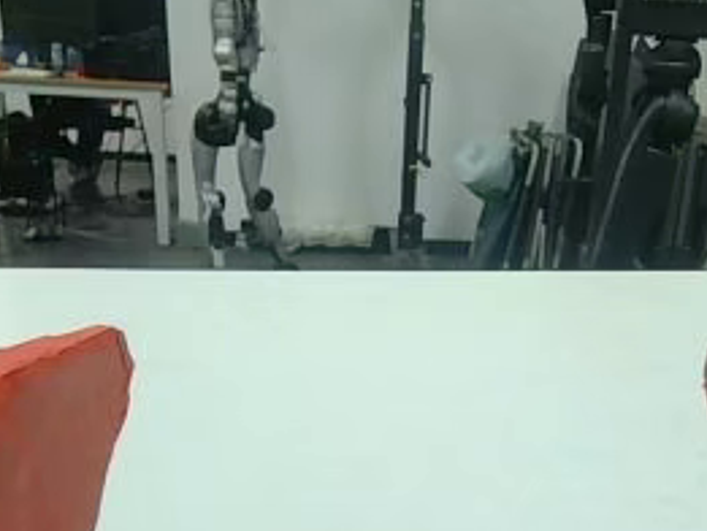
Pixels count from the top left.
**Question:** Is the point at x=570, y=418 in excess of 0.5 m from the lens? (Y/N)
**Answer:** N

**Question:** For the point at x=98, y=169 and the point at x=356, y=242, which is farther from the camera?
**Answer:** the point at x=98, y=169

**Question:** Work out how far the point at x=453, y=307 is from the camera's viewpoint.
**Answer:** roughly 0.58 m

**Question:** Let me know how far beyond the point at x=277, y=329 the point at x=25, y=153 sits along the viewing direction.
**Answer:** roughly 2.94 m

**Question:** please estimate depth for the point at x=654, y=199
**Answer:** roughly 1.39 m

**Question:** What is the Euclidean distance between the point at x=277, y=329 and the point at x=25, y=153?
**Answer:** roughly 3.22 m

